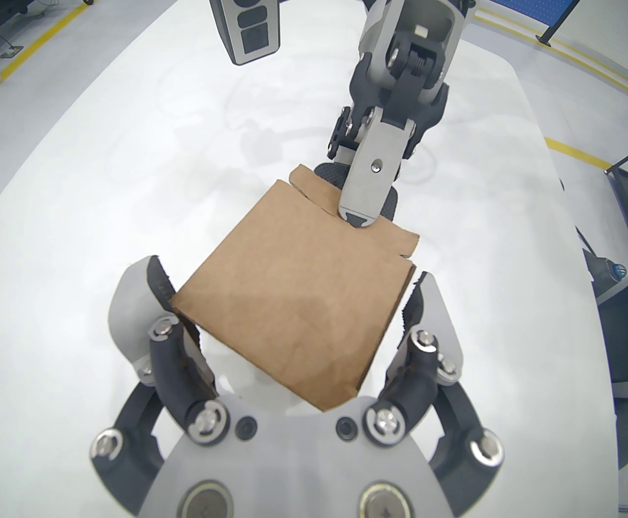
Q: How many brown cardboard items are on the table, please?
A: Just one.
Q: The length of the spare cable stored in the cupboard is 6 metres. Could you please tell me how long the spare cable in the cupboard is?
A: The spare cable is 6 metres long.
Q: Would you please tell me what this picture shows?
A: It shows a robotic gripper touching the flap of a brown cardboard item on a white table, seen from above another gripper.
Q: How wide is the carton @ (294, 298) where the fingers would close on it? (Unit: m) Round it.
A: 0.08 meters
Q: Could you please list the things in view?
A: In view are a brown cardboard item, a gripper in the foreground, another robotic gripper, a white table, and a floor with yellow lines.
